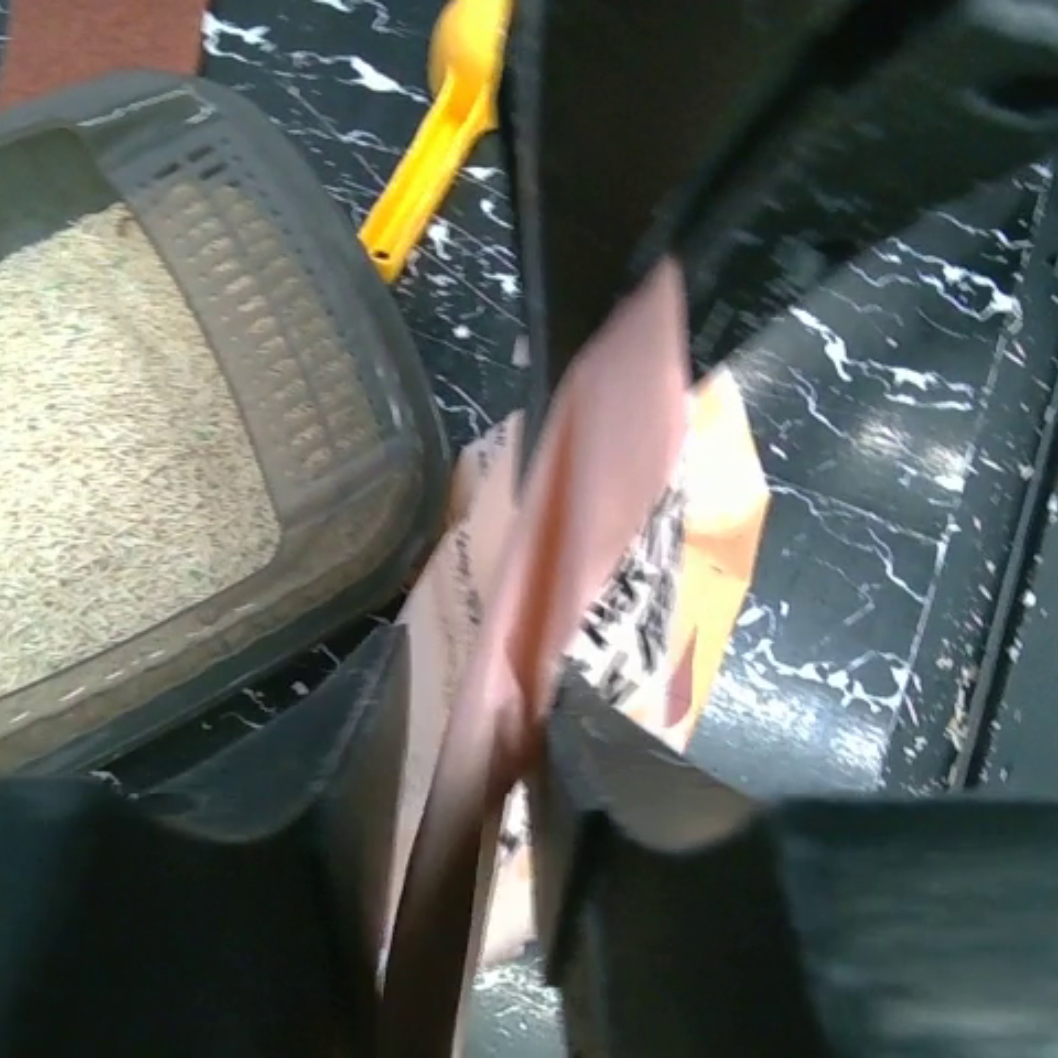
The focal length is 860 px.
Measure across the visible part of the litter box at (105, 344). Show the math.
Physical span ≈ 26.9 cm
Edges: (105, 80), (105, 759)
Span in pixels = 759 − 80 = 679 px
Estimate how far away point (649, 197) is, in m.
0.094
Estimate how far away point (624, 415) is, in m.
0.116
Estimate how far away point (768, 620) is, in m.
0.403
